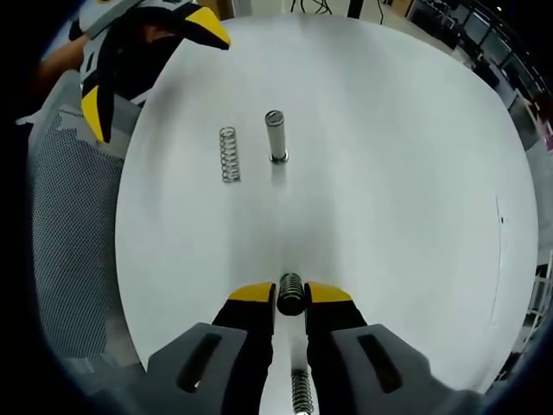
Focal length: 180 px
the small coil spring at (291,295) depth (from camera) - 9.7 cm
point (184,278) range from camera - 13.7 cm
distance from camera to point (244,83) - 18.0 cm
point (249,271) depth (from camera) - 13.8 cm
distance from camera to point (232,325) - 6.2 cm
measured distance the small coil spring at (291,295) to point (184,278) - 10.3 cm
